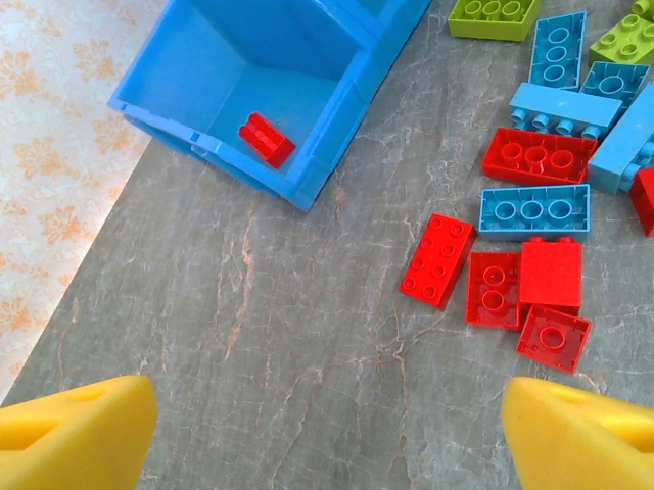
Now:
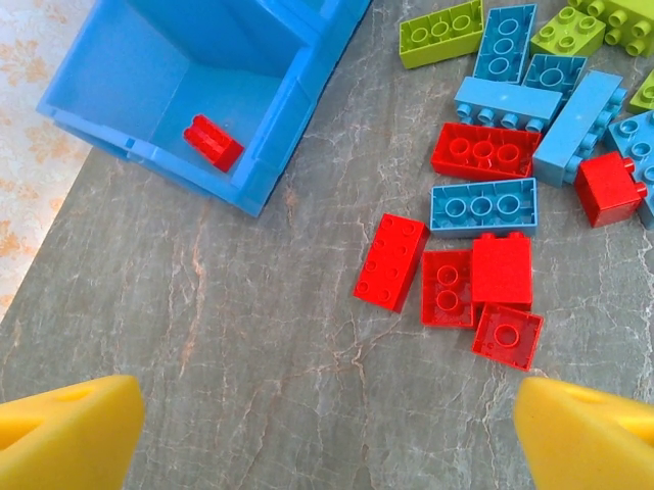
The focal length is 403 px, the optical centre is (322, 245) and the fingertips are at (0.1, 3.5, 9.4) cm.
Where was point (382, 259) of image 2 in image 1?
[428, 257]
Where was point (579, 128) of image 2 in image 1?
[639, 136]
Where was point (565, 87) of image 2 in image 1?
[625, 95]
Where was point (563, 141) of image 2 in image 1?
[621, 149]
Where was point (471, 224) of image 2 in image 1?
[520, 227]
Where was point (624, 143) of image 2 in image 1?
out of view
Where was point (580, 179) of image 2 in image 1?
[637, 187]
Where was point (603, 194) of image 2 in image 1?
out of view
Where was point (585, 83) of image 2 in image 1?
[647, 91]
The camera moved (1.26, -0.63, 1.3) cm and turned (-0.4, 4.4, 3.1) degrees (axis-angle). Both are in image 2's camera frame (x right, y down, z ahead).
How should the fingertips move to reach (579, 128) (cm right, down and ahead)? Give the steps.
In image 1: (639, 136)
Lens distortion: small
Without the rotation = (639, 136) rotated by (0.4, -4.4, -3.1) degrees = (586, 124)
Shift in x = 586 − 579 = 7 px, too small to triangulate
Depth ≈ 23.5 cm
Right of the camera ≈ 15.2 cm
Down from the camera ≈ -7.0 cm
From the fingertips = (right, down, depth) − fingertips = (15.2, -7.0, 23.5) − (0.1, 3.5, 9.4) = (15.1, -10.5, 14.1) cm
Would closing now pinch that exact spot? no
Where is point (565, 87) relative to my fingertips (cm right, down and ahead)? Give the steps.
In image 1: (625, 95)
Lens distortion: small
Without the rotation = (625, 95) rotated by (0.4, -4.4, -3.1) degrees = (572, 85)
Shift in x = 572 − 565 = 7 px, too small to triangulate
Depth ≈ 25.8 cm
Right of the camera ≈ 15.8 cm
Down from the camera ≈ -10.3 cm
From the fingertips = (right, down, depth) − fingertips = (15.8, -10.3, 25.8) − (0.1, 3.5, 9.4) = (15.7, -13.8, 16.4) cm
Would closing now pinch that exact spot? no
